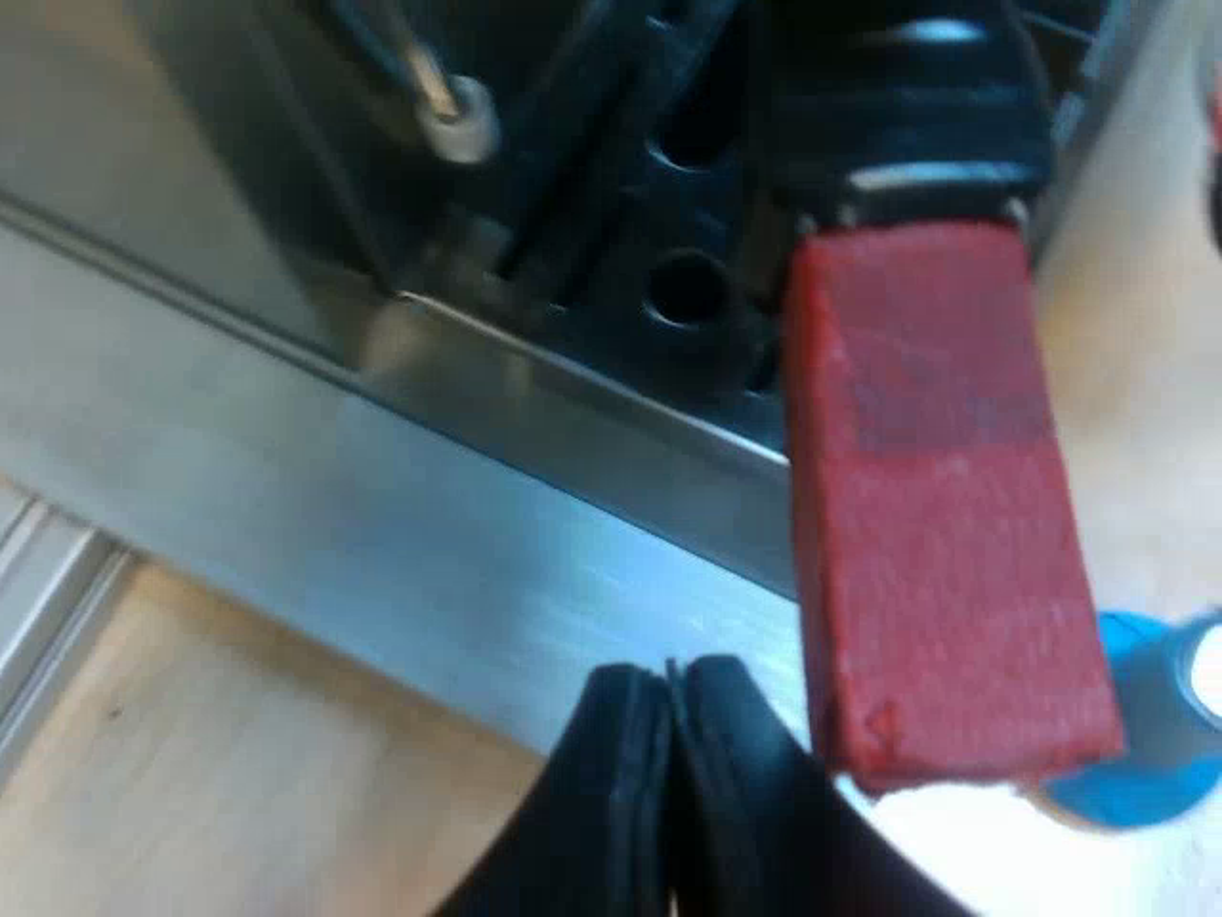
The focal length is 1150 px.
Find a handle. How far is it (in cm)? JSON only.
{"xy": [936, 497], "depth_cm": 8.6}
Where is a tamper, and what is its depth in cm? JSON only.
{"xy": [1140, 768], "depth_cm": 25.1}
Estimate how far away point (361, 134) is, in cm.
22.0
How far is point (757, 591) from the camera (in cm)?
23.4
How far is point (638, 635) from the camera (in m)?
0.23
